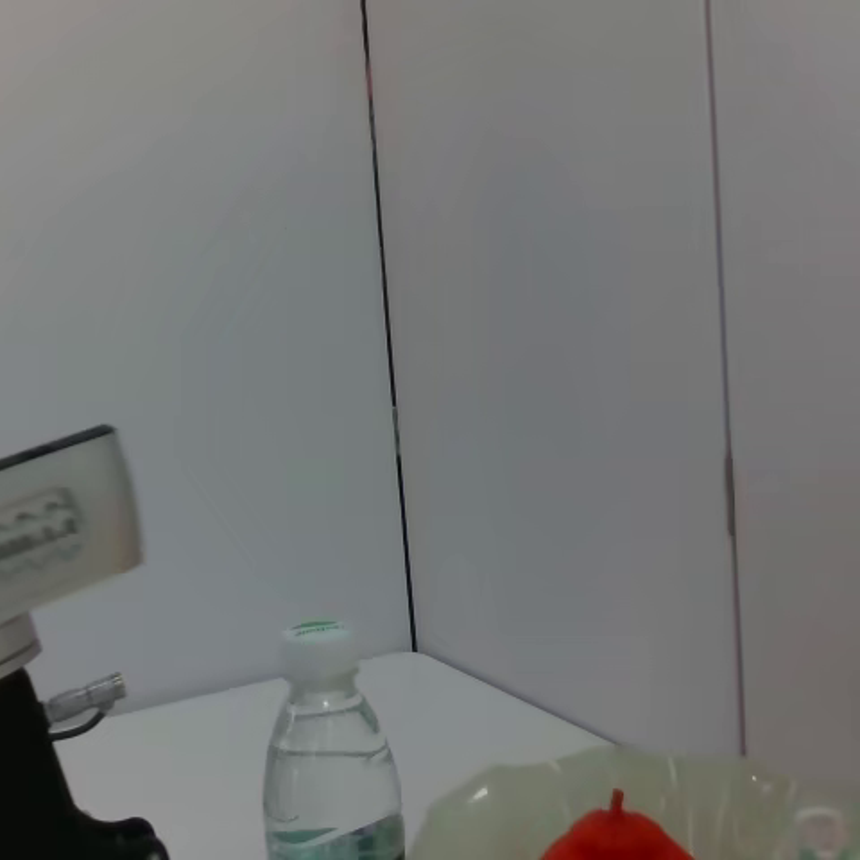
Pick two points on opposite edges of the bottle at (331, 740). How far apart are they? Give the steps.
Physical size ≈ 4.9 cm
Edges: (271, 740), (386, 740)
Size in pixels = 386 − 271 = 115 px
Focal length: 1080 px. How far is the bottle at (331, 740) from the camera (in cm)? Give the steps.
Depth = focal length × physical size ÷ size in pixels = 1080 × 4.9 ÷ 115 = 46.0 cm
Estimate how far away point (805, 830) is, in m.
0.367
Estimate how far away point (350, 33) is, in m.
0.960
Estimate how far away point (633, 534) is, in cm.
72.0
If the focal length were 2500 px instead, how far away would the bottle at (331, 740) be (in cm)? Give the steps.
Depth = focal length × physical size ÷ size in pixels = 2500 × 4.9 ÷ 115 = 106.5 cm
